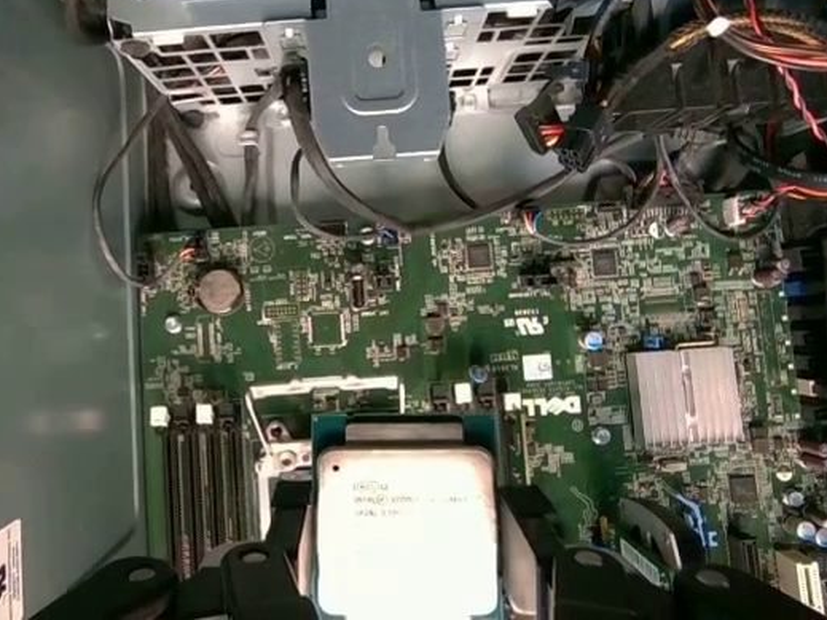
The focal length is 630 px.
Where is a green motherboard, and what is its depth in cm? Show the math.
Location: (483, 317)
Edges: (144, 386), (797, 395)
Size in the image = √((797 - 144)² + (395 - 386)²) = 653 px
Real size ≈ 30.3 cm
Distance = focal length · real size / size in the image = 630 · 30.3 / 653 = 29.2 cm
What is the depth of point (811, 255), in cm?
27.7
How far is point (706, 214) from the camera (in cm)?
29.6
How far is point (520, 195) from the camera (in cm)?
29.1
